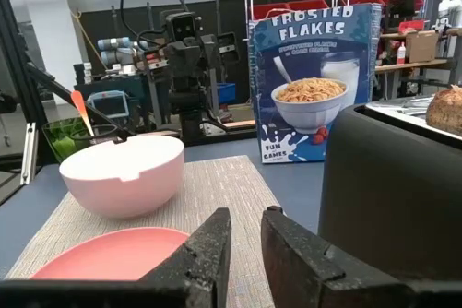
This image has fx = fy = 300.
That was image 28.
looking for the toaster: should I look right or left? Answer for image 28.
right

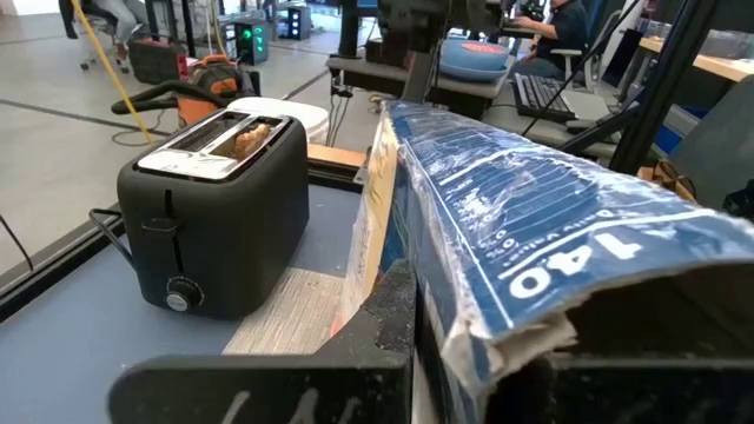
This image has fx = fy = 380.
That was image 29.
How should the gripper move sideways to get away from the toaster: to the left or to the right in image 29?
right

